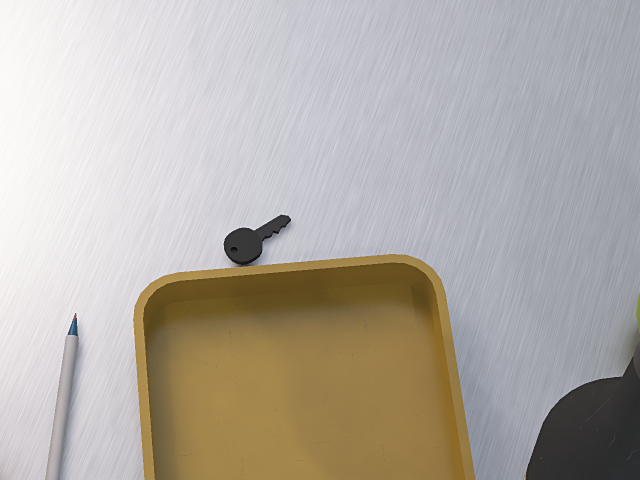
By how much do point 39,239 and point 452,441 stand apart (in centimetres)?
25.2

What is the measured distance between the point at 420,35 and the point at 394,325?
0.629 feet

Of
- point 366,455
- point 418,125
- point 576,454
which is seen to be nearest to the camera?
point 576,454

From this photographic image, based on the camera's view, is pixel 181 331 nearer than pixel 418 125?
Yes

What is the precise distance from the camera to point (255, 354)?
98.2cm

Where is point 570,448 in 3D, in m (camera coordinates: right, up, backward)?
(0.100, -0.083, -0.739)

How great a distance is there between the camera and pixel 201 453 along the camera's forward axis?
3.130ft

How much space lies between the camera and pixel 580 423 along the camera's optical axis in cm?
73.5

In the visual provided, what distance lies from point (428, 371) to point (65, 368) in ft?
0.628

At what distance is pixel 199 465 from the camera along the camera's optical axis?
951 mm

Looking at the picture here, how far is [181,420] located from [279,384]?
0.180 ft

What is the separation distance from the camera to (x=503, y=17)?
109.4 centimetres

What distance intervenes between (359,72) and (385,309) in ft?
0.509

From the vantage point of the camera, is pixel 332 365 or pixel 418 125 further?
pixel 418 125

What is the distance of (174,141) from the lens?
41.21 inches

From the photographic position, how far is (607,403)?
0.720 metres

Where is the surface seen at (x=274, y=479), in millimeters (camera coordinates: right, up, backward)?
(-23, -123, -948)

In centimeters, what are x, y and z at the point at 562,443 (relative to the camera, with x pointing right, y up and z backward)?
(9.8, -8.2, -74.4)

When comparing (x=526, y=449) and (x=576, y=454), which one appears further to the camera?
(x=526, y=449)

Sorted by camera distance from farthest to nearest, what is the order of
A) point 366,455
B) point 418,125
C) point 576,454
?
point 418,125 → point 366,455 → point 576,454

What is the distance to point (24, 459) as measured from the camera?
953mm

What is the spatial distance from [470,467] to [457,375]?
0.051 meters

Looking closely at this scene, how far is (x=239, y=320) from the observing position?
0.991 metres
